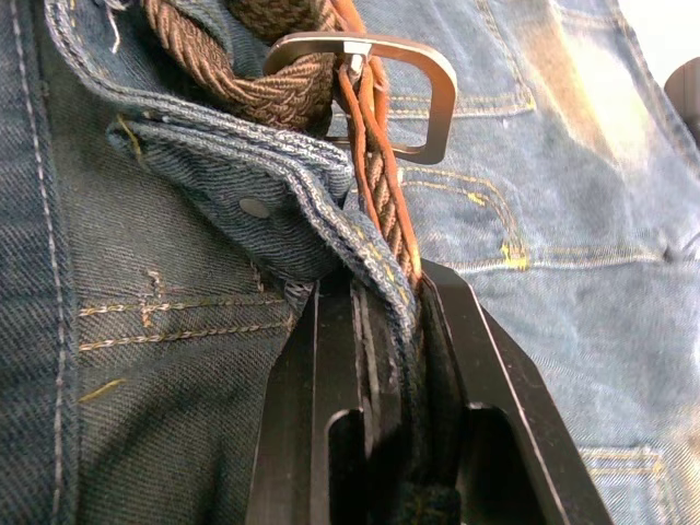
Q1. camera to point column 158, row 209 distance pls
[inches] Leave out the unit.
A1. 4.2

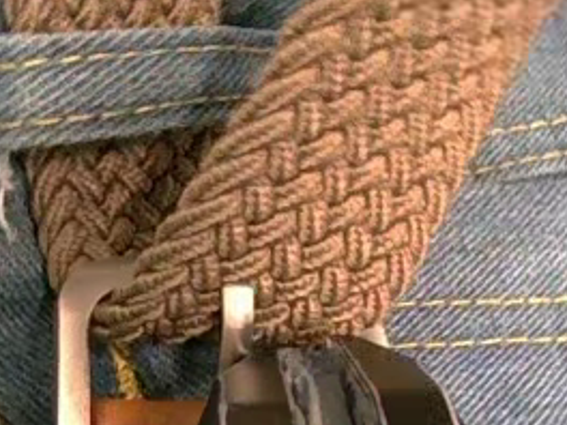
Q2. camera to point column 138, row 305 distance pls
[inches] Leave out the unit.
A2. 3.7

